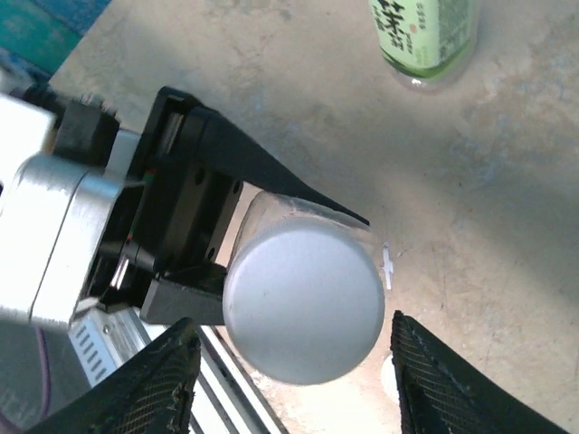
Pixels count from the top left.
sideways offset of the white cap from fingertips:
2mm right
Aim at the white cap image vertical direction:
up
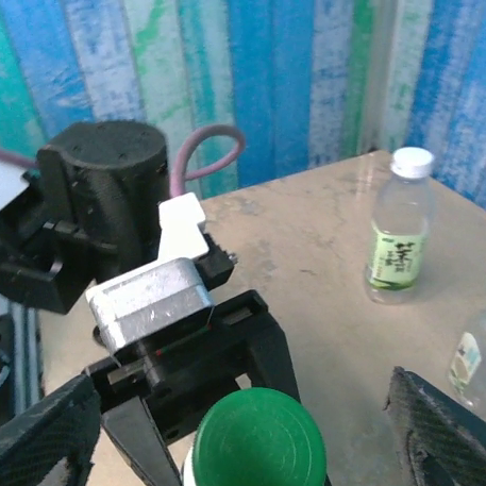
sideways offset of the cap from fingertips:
5mm right
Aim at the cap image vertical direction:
down
